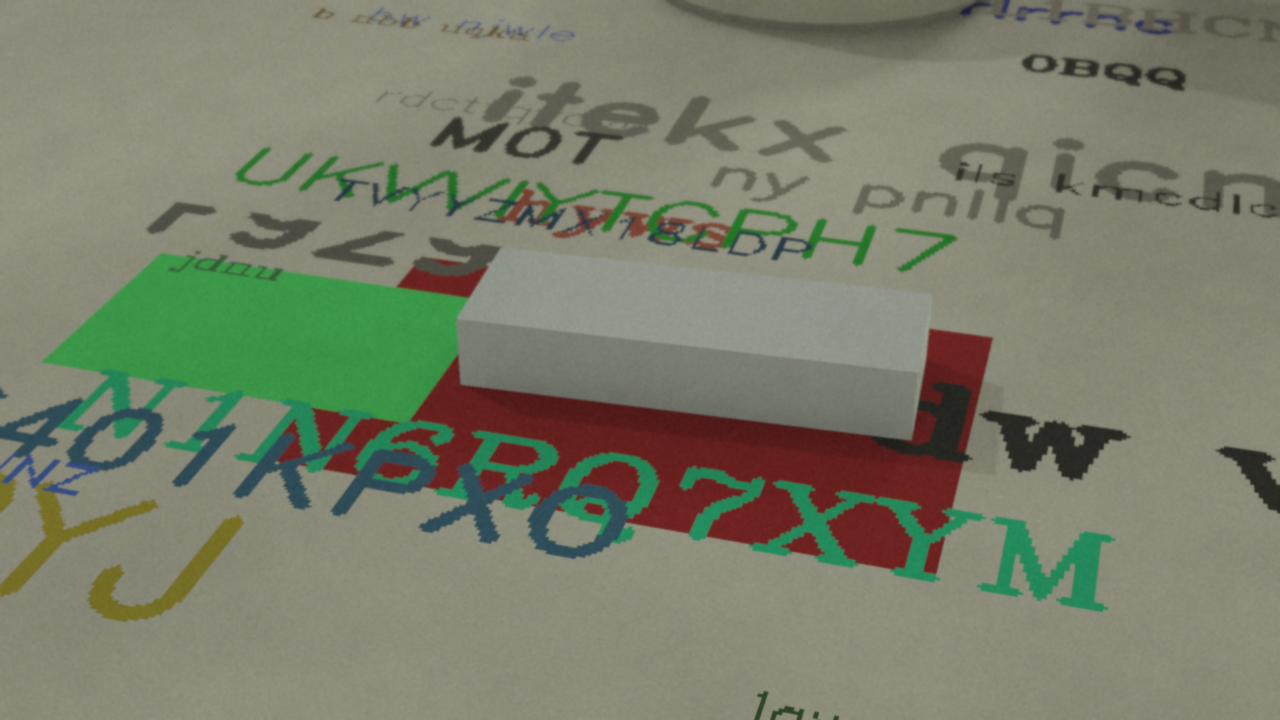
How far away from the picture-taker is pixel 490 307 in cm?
33.9

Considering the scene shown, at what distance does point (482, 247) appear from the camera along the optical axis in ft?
1.283

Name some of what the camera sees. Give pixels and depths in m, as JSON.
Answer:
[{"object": "block", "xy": [698, 341], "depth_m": 0.328}]

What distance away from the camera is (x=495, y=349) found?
13.27 inches

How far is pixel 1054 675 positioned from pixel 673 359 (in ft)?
0.310

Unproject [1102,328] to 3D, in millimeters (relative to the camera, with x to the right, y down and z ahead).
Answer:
(94, -6, 361)

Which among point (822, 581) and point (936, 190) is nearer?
point (822, 581)

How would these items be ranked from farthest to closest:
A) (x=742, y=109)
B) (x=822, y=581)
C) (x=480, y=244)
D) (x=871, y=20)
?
(x=871, y=20) → (x=742, y=109) → (x=480, y=244) → (x=822, y=581)

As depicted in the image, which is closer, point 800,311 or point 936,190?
point 800,311

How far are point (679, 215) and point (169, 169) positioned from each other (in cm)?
12.5

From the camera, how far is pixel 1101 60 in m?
0.481

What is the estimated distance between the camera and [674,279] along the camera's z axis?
34.8cm

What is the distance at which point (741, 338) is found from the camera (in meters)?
0.329

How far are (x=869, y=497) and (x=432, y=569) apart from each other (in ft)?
0.254

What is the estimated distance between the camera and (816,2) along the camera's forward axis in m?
0.491

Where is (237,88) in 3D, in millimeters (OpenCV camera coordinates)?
(-106, -72, 467)

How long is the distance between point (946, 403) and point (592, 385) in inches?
2.66

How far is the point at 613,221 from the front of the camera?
1.317ft
